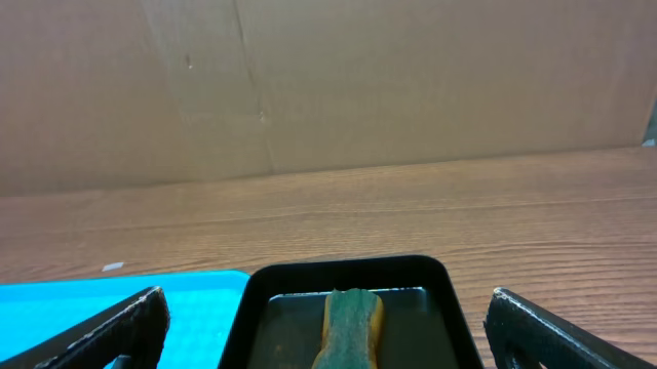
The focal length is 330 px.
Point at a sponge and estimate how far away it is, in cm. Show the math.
Location: (352, 306)
Endpoints: (322, 327), (378, 334)
Size in the image = √((378 - 322)² + (334 - 327)²) = 56 px
True size ≈ 4.8 cm
Depth = focal length × true size / size in the image = 330 × 4.8 / 56 = 28.3 cm
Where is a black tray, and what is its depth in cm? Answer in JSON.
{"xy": [274, 338], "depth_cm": 30.7}
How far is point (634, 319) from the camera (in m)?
0.280
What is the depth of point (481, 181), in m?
0.532
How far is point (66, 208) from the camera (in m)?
0.642
